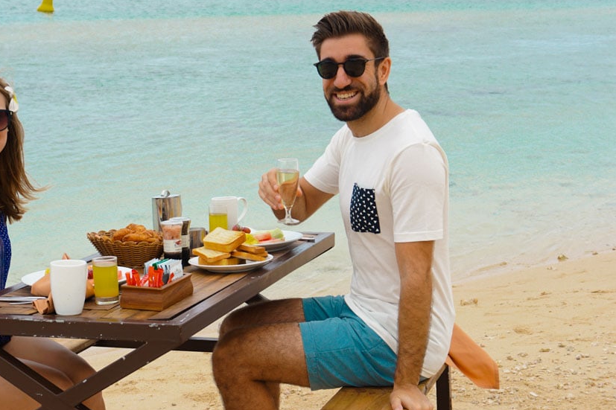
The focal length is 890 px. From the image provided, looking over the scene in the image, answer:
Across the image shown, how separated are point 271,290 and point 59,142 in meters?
7.73

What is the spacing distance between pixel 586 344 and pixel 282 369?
2.66 meters

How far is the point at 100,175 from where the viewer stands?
11264 mm

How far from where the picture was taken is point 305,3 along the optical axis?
167 feet

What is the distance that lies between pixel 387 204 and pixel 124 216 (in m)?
6.73

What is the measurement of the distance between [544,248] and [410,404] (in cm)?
567

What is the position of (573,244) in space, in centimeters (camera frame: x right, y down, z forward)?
(242, 36, 828)

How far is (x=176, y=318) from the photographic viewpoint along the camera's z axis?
8.28 ft

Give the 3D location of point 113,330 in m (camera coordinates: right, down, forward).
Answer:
(-0.54, 0.35, 2.47)

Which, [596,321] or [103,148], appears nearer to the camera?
[596,321]

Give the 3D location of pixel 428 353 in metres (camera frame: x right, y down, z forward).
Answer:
(0.40, 0.50, 2.99)

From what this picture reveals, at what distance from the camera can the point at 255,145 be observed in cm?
1322

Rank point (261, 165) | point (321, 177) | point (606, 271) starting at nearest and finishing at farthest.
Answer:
point (321, 177) → point (606, 271) → point (261, 165)

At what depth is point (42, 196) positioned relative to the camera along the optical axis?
34.7ft

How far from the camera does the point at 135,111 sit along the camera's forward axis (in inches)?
640

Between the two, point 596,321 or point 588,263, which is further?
point 588,263

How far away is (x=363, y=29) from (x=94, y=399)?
5.34ft

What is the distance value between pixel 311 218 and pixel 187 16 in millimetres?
33116

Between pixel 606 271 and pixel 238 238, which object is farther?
pixel 606 271

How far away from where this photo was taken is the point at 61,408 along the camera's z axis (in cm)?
260

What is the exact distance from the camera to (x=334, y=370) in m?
2.93

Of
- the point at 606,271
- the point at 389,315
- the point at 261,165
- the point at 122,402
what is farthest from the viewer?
the point at 261,165

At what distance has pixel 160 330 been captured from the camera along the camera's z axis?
244cm
